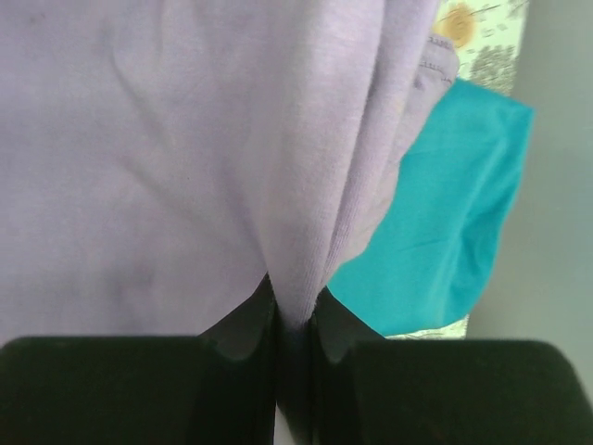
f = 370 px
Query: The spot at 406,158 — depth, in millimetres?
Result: 245 millimetres
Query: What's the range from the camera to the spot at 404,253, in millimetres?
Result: 265 millimetres
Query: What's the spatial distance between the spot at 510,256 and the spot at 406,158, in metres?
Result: 0.20 metres
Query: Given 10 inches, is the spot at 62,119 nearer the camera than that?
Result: yes
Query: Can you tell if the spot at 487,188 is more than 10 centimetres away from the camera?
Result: yes
